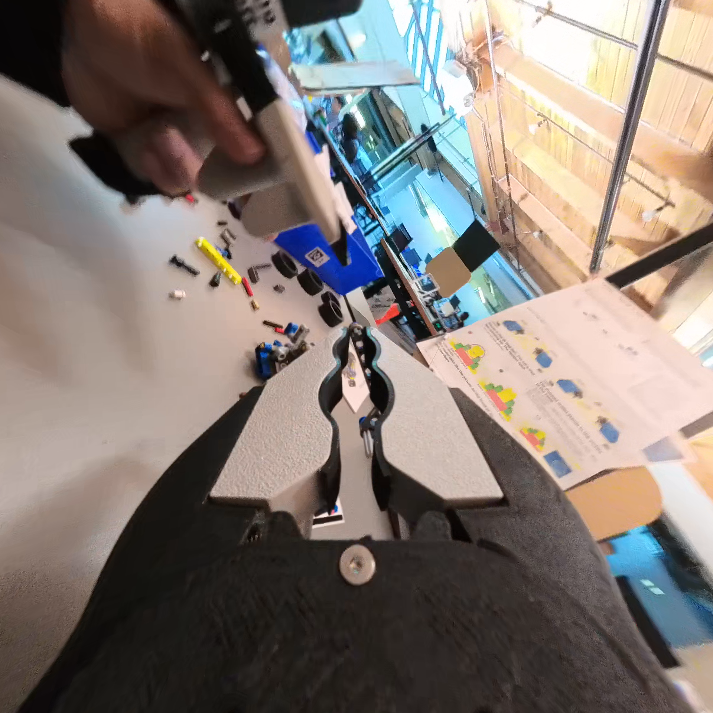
Euclidean distance pixel <570, 18> to pixel <445, 477> (centimeters) ... 523
nearest to cam (pixel <397, 445>|pixel <514, 72>) ... pixel <397, 445>
sensor-to-pixel <570, 18> distance (centimeters) ... 314
range to pixel <445, 477> (centimeters) ... 7
